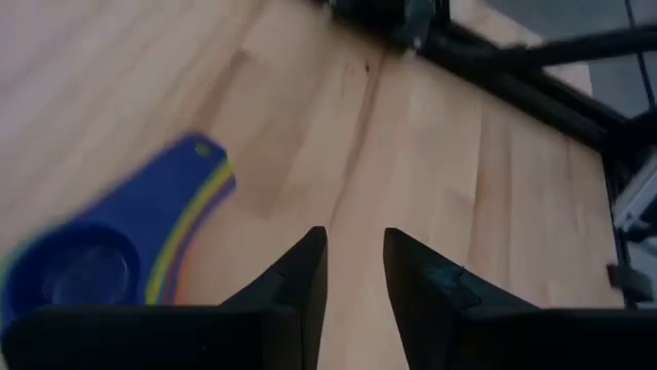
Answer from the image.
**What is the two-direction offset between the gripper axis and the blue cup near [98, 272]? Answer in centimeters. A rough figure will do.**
You'd move 13 centimeters left and 4 centimeters down.

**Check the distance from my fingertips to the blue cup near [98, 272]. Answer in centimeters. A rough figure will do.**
14 centimeters away.

